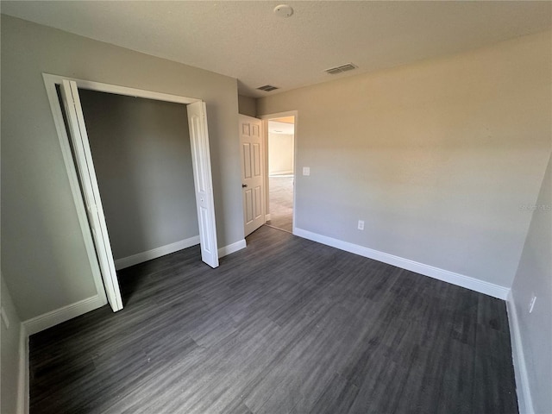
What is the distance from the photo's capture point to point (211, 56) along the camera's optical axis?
236 centimetres

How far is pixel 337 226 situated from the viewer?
3.62m

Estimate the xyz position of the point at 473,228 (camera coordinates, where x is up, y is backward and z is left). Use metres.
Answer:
(-0.23, -2.45, -2.18)

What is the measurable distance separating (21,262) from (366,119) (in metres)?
3.92

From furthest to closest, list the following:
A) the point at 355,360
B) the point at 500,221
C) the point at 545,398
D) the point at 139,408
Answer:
the point at 500,221
the point at 355,360
the point at 139,408
the point at 545,398

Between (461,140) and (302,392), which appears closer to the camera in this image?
(302,392)

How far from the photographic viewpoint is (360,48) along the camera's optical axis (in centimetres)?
218

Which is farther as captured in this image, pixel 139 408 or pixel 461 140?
pixel 461 140

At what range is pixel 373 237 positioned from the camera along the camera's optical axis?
10.7 feet

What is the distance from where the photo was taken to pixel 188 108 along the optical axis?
2732 millimetres

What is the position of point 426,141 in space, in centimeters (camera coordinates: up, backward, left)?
(76, -260, -176)

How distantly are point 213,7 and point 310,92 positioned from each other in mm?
2202

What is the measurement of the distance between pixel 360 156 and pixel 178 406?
3.21m

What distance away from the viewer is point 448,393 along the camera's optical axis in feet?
4.88

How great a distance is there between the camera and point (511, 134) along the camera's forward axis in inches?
83.7

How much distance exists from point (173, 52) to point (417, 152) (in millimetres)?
2921

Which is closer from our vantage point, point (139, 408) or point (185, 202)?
point (139, 408)

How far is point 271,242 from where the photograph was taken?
3898mm

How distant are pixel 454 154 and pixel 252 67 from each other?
2.51 m

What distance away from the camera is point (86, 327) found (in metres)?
2.05

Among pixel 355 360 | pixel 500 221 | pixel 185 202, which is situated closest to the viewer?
pixel 355 360

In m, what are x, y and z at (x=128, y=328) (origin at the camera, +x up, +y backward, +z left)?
(-1.11, -2.04, 1.36)

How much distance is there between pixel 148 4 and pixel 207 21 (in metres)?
0.40
